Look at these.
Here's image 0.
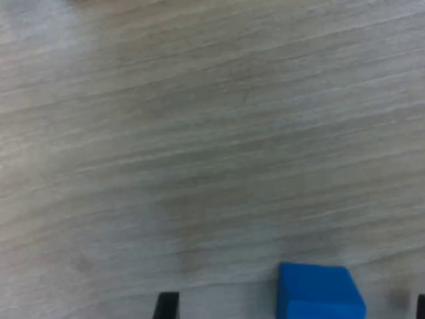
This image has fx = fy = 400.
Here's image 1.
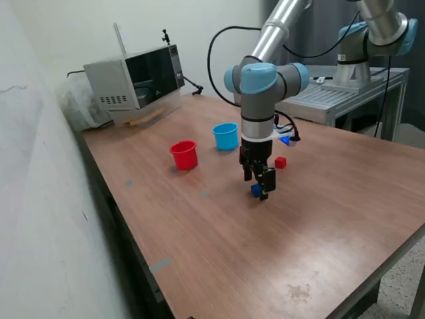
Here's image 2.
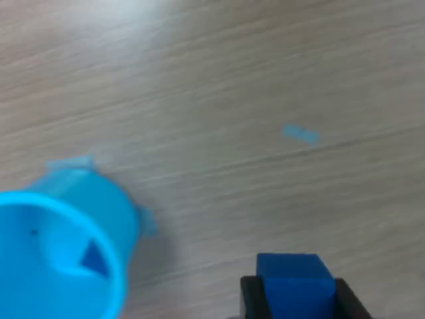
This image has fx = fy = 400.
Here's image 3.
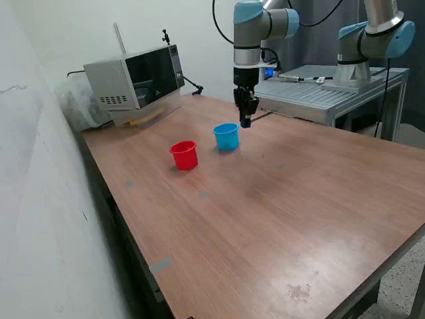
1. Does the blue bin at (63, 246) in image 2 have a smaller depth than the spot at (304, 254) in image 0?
no
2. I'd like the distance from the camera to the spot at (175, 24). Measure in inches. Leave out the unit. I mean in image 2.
10.0
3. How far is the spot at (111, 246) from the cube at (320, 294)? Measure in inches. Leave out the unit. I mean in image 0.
3.2
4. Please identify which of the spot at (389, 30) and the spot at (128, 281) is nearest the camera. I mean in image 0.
spot at (389, 30)
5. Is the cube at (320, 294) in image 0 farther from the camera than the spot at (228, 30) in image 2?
no
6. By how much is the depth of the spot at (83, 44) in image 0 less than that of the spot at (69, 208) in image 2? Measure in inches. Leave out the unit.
2.7
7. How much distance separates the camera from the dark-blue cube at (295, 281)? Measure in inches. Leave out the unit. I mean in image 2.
5.6
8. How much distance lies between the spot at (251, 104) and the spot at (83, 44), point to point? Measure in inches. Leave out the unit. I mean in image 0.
2.5
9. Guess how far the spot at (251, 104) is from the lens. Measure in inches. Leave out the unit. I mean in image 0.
5.7
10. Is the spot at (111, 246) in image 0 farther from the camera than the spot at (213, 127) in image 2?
no
